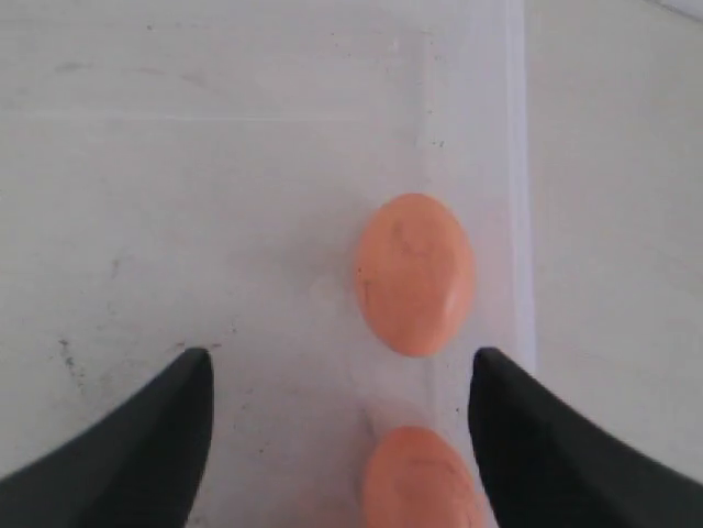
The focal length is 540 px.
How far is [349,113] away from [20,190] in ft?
0.453

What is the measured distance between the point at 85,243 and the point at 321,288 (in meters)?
0.097

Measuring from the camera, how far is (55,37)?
228 millimetres

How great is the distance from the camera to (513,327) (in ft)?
0.751

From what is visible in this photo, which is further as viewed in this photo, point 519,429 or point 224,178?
point 224,178

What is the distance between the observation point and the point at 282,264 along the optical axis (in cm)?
22.5

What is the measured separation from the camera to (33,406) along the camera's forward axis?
214 millimetres

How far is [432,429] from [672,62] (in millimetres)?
194

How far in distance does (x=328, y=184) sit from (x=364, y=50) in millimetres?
61

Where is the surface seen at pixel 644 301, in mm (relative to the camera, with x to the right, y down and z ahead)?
(126, 26, 234)

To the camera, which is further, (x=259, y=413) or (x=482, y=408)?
(x=259, y=413)

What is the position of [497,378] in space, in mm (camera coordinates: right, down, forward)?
(27, 26, 101)

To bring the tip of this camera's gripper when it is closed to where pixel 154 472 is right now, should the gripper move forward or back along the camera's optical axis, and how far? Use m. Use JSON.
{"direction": "back", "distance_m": 0.036}

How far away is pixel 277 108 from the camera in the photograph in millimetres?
231

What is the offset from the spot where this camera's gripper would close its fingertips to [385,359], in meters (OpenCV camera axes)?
(0.015, 0.017, 0.104)

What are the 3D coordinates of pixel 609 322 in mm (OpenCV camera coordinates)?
(110, 35, 232)

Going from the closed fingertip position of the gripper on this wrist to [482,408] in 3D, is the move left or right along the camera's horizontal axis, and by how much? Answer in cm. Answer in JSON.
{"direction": "right", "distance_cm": 2.7}

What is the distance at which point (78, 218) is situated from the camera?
0.221 m

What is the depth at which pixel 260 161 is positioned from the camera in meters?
0.228

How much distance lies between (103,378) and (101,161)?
8.8 cm

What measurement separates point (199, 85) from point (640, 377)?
0.223 meters

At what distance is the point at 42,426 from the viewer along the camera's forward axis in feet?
0.699

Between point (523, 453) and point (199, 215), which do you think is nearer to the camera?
point (523, 453)

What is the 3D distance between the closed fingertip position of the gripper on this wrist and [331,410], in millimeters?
108

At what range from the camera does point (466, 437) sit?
22.3 cm
